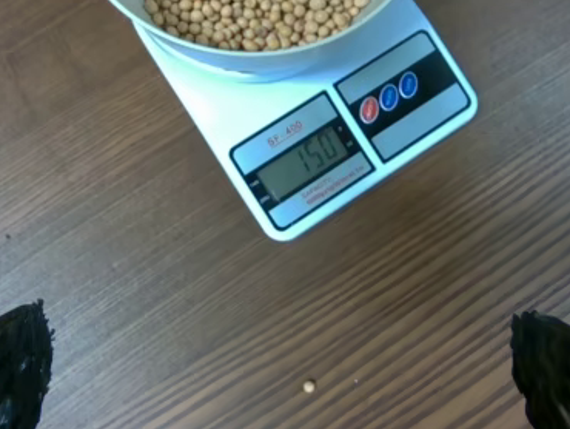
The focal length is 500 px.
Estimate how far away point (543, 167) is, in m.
0.316
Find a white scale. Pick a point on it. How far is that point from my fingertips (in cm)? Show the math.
Where the fingertips would meet: at (288, 335), depth ≈ 9.5 cm
White scale: at (315, 133), depth ≈ 29.1 cm
Forward = object depth - fingertip depth = 29.1 - 9.5 = 19.6 cm
Right of the fingertips ≈ 1.3 cm
Down from the fingertips ≈ -4.8 cm
Straight-line distance = sqrt(forward^2 + right^2 + down^2) = sqrt(19.6^2 + 1.3^2 + (-4.8)^2) = 20.2 cm
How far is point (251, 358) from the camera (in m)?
0.287
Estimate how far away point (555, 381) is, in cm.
8.7
